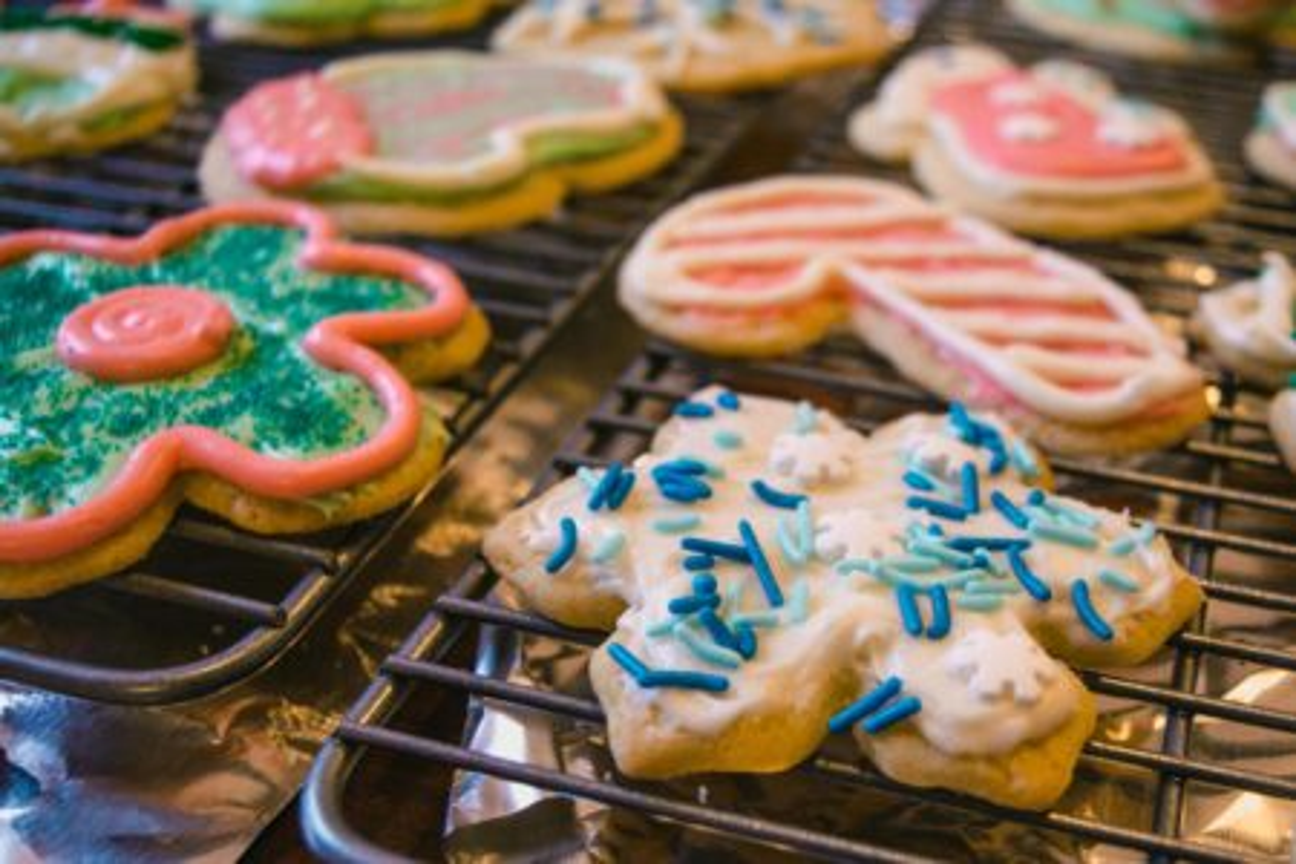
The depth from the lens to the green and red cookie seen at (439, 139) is 389 millimeters.
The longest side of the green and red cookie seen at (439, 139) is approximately 84 millimeters.
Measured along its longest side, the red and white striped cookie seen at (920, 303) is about 91 millimeters.
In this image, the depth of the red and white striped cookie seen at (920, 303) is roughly 349 millimeters.
